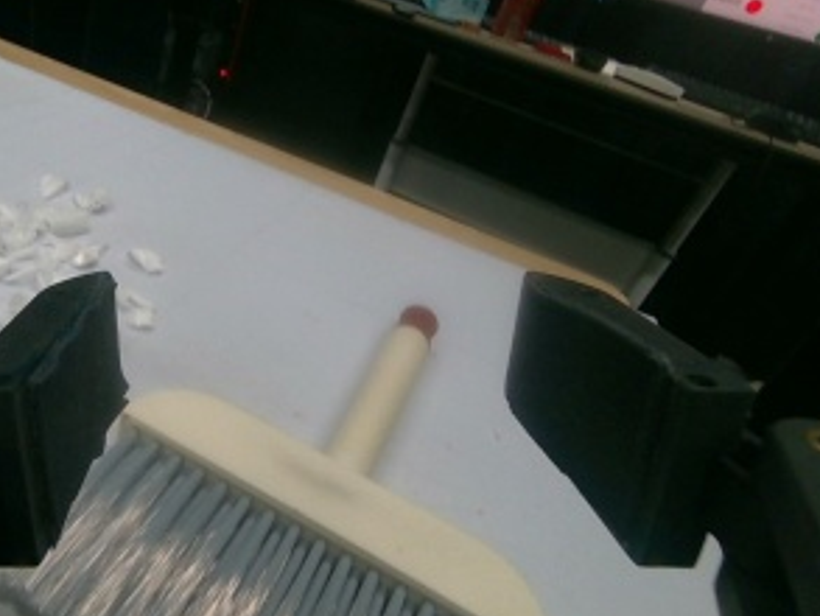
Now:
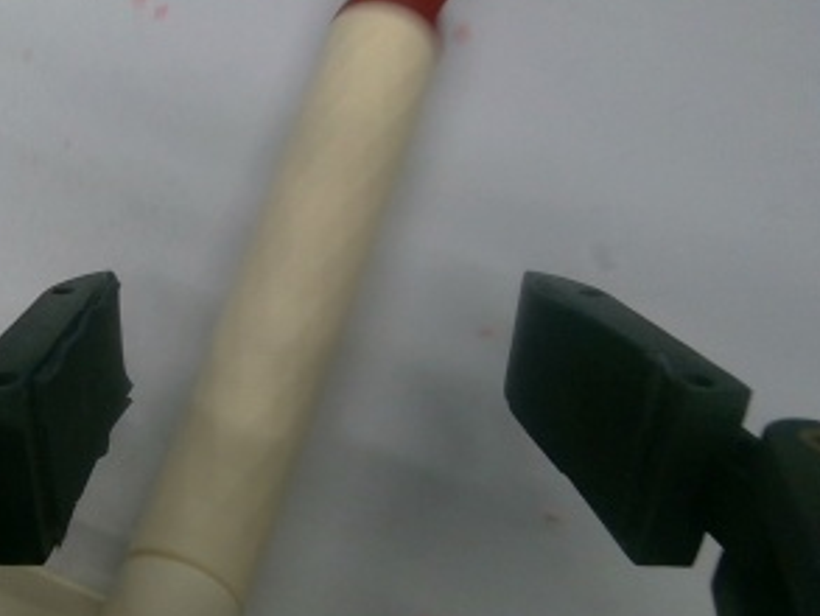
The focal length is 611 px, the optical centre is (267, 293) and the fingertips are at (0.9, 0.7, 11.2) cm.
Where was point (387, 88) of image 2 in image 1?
[409, 352]
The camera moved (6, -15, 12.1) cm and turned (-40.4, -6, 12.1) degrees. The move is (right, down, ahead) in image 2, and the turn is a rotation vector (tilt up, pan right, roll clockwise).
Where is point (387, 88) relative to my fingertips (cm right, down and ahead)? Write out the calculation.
Match in image 1: (409, 352)
Lens distortion: small
Without the rotation = (409, 352) rotated by (40.4, 6, -12.1) degrees = (481, -191)
Disparity in y = -191 − 88 = -279 px
Pixels from centre = -191 − 293 = -484 px
Depth = (focal length × move down − pixels from centre × move ahead) / disparity = (611 × (-15) − (-484) × 12.1) / (-279) = (-9165 − (-5856.4)) / (-279) = -3308.6 / (-279) = 11.9 cm
Right of the camera = (x − centre x) × depth / focal length = (387 − 267) × 11.9 / 611 = 2.3 cm
Down from the camera = (y − centre y) × depth / focal length = (88 − 293) × 11.9 / 611 = -4.0 cm
Offset = (right, down, depth) − fingertips = (2.3, -4.0, 11.9) − (0.9, 0.7, 11.2) = (1.4, -4.7, 0.7) cm
Would the fingertips close on that exact spot? no
